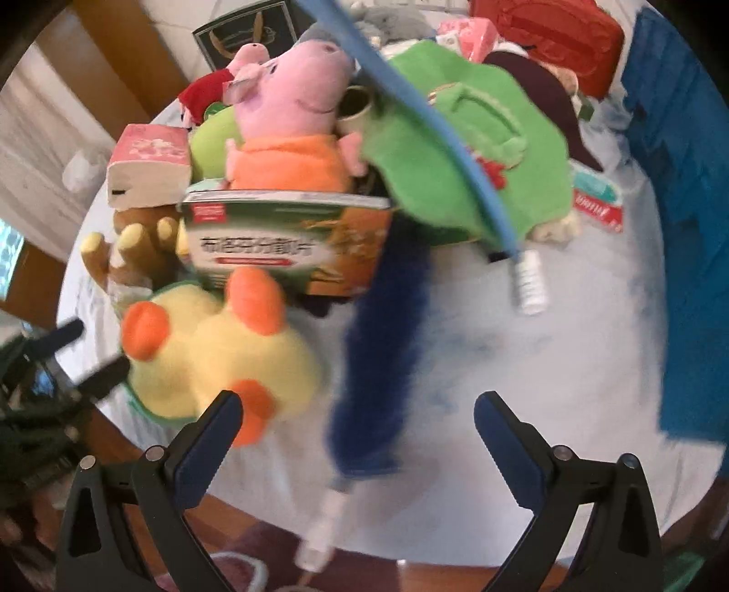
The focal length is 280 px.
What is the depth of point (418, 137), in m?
0.17
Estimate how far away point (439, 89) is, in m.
0.17
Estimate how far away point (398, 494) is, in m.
0.19
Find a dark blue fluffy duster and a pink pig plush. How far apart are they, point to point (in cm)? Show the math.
Dark blue fluffy duster: at (368, 418), depth ≈ 20.8 cm
Pink pig plush: at (287, 99), depth ≈ 14.7 cm
Difference in the image plane ≈ 23.4 cm
Depth difference = 20.8 - 14.7 = 6.1 cm
Distance = sqrt(difference in the image plane^2 + depth difference^2) = sqrt(23.4^2 + 6.1^2) = 24.2 cm
